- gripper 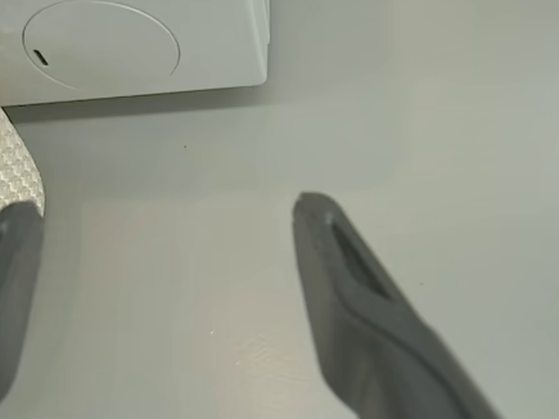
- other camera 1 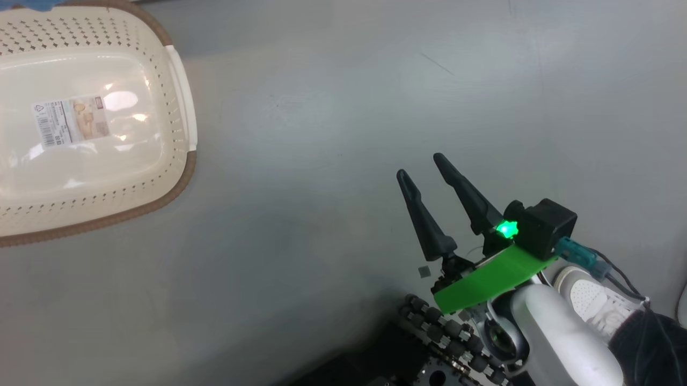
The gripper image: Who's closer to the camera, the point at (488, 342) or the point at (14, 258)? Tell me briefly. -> Should be the point at (14, 258).
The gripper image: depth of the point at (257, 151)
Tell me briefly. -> Roughly 47.2cm.
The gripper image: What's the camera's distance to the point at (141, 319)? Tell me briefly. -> I'd say 43.1cm.
